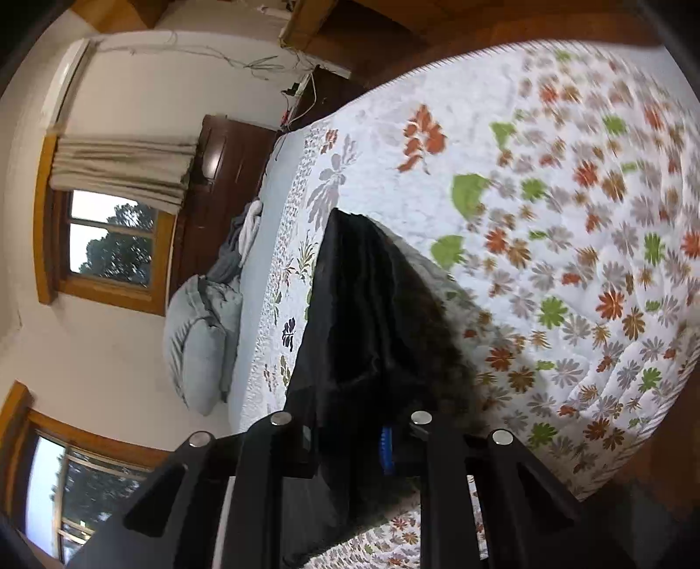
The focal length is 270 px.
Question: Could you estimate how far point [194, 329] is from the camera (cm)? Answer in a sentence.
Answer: Point [194, 329] is at a depth of 129.2 centimetres.

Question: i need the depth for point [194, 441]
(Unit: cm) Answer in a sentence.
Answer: From where the picture was taken, point [194, 441] is about 6.0 centimetres away.

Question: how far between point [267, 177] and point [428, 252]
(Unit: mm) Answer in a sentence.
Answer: A string stretched from point [267, 177] to point [428, 252] would measure 1536 millimetres.

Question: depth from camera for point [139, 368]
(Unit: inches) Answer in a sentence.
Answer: Relative to the camera, point [139, 368] sits at a depth of 73.0 inches.

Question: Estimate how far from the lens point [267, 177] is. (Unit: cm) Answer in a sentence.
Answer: Point [267, 177] sits 143.4 centimetres from the camera.

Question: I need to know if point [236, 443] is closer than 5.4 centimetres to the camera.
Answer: No

